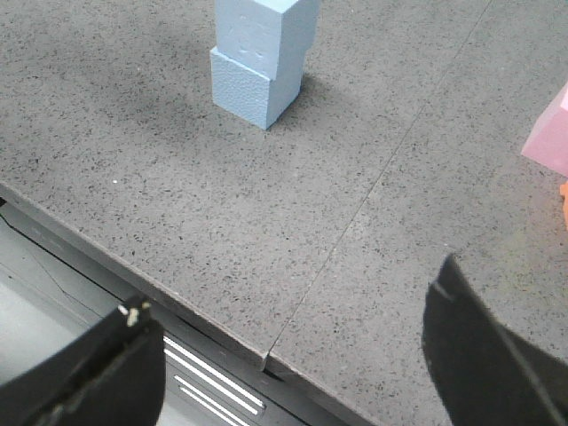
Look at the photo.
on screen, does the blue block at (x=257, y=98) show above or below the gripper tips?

Above.

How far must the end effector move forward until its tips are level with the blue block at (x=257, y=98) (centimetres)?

Approx. 28 centimetres.

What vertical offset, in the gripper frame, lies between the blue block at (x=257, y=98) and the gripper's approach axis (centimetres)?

Up by 2 centimetres.

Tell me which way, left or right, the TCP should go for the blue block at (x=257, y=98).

Left.

